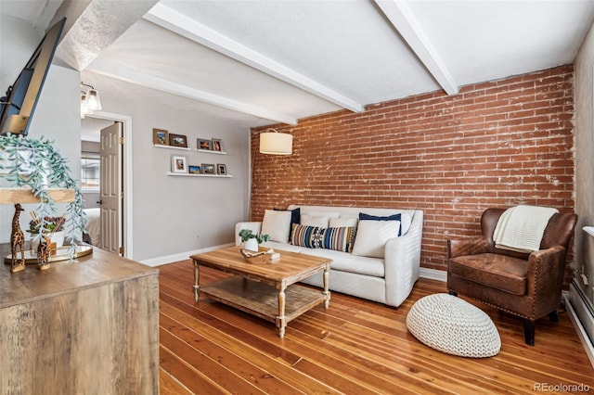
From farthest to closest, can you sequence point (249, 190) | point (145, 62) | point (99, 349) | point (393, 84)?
point (249, 190) → point (393, 84) → point (145, 62) → point (99, 349)

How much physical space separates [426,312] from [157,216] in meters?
3.75

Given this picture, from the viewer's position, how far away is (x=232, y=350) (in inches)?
79.4

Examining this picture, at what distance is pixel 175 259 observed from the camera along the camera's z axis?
451 centimetres

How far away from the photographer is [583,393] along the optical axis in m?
1.61

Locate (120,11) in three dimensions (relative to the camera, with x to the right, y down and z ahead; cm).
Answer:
(-94, -99, 157)

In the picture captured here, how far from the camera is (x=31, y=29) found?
201 centimetres

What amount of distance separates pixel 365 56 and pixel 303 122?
7.43 feet

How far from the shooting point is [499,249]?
2775 millimetres

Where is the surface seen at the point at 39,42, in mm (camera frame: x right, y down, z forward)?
(-1799, -1086, 2055)

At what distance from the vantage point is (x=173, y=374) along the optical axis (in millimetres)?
1768

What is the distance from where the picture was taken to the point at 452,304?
6.89ft

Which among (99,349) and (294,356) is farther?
(294,356)

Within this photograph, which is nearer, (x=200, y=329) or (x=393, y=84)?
(x=200, y=329)

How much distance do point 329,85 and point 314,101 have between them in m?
0.64

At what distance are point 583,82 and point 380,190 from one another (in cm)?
215

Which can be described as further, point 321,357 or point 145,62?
point 145,62

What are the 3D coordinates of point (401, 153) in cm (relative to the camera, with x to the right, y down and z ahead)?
(134, -57, 379)

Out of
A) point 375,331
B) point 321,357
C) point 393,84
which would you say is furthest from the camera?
point 393,84

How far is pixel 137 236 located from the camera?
4.09m

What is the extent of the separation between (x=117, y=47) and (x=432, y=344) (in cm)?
335

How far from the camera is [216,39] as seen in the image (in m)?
2.26

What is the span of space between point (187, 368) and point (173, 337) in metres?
0.45
